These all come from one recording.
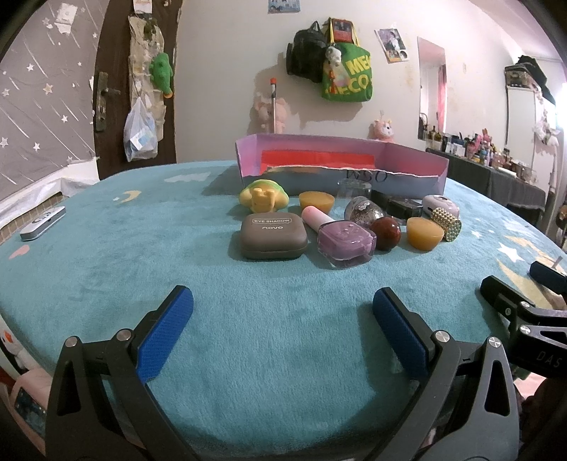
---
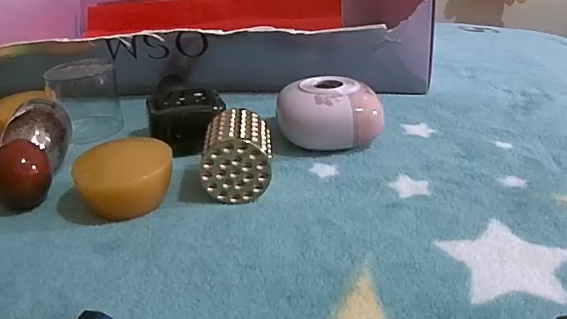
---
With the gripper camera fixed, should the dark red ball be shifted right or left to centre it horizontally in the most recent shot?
right
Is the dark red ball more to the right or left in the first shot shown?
right
